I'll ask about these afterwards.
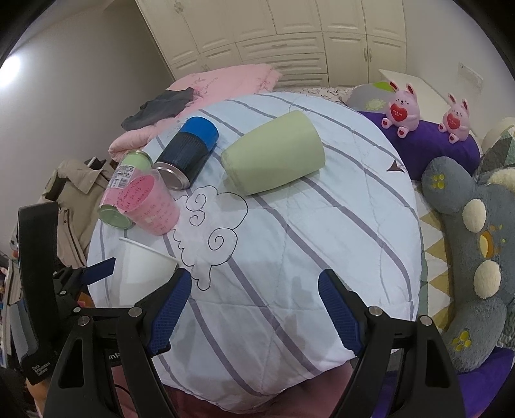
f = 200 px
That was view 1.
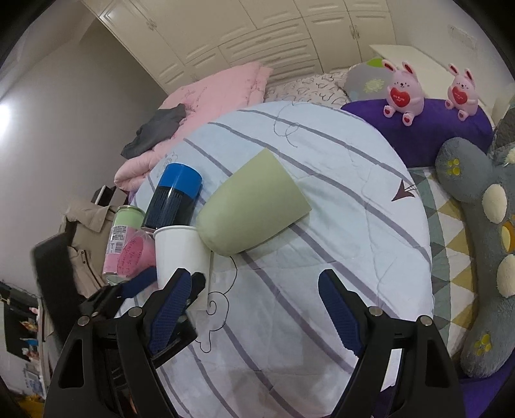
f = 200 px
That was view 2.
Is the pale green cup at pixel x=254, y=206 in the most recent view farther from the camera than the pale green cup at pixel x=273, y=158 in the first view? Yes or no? no
